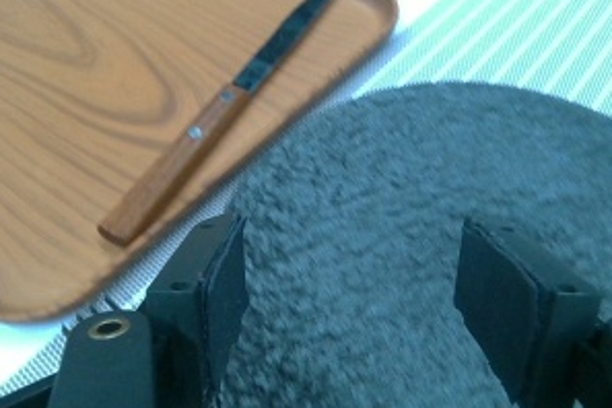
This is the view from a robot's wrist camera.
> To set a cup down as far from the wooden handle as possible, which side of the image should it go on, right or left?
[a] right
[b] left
a
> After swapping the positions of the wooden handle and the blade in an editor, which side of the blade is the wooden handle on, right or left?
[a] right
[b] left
a
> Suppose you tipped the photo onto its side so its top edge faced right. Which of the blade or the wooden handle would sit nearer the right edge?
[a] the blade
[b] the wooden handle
a
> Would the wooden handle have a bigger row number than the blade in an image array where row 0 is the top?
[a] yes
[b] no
a
